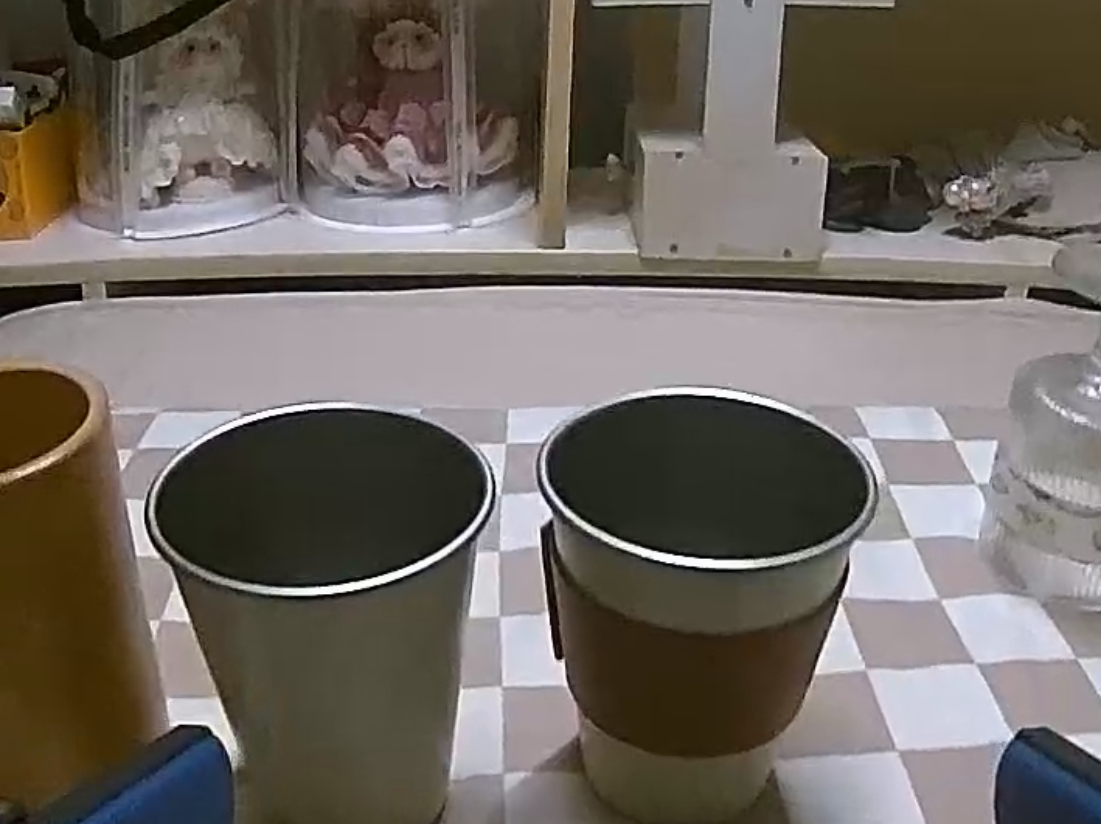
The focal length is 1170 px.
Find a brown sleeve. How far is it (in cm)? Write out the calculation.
Pixel: (701, 688)
Edge pixels: (551, 635), (813, 672)
Span in pixels = √((813 − 551)² + (672 − 635)²) = 265 px
Actual span ≈ 6.8 cm
Depth = focal length × actual span ÷ span in pixels = 1170 × 6.8 ÷ 265 = 30.0 cm
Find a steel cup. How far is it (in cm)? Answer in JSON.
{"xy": [326, 593], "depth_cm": 23.8}
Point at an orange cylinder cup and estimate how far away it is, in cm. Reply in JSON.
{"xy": [13, 578], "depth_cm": 24.7}
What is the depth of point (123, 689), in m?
0.285
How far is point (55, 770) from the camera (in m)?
0.278
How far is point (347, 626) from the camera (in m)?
0.246
